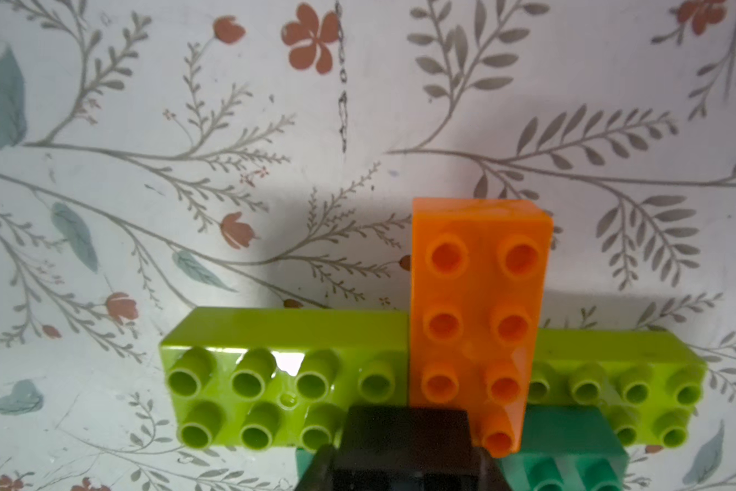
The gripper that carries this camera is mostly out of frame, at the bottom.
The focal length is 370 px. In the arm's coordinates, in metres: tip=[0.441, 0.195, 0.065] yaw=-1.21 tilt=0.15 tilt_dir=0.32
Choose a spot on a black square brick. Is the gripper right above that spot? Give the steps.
Black square brick: pixel (404, 434)
Going straight down, the gripper lands at: (406, 469)
Error right in the image ~ -0.001 m
Error up in the image ~ 0.012 m
Image right, in the arm's axes = (cos(yaw), sin(yaw)) = (cos(-1.21), sin(-1.21)) = (0.353, -0.936)
Image up, in the arm's axes = (-sin(yaw), cos(yaw)) = (0.936, 0.353)
Move = error right * image right + error up * image up = -0.001 * (0.353, -0.936) + 0.012 * (0.936, 0.353) = (0.011, 0.005) m
New position = tip + move = (0.441, 0.195) + (0.011, 0.005) = (0.452, 0.200) m
Length of the move = sqrt(0.011**2 + 0.005**2) = 0.012 m
Lined up (within 0.02 m)? 0.012 < 0.02, so yes
